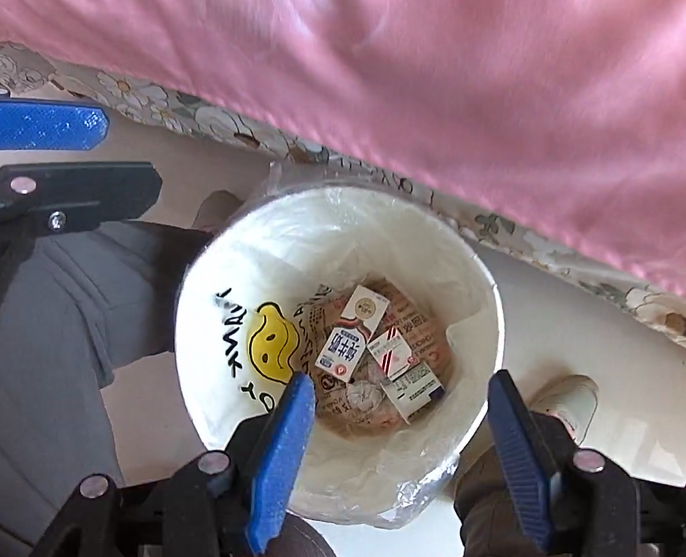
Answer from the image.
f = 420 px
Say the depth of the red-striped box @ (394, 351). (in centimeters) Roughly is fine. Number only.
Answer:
52
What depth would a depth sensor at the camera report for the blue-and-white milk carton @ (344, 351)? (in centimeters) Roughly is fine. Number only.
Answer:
53
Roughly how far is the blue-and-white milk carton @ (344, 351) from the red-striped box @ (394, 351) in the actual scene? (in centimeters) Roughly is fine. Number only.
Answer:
6
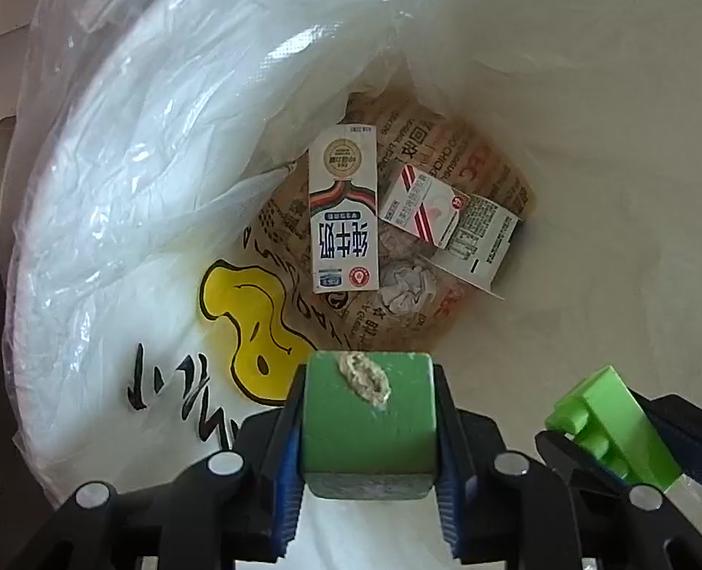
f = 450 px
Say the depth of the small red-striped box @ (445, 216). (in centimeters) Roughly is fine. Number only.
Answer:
32
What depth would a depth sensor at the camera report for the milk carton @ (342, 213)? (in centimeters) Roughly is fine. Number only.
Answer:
32
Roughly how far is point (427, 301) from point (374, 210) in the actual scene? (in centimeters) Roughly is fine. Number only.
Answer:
9
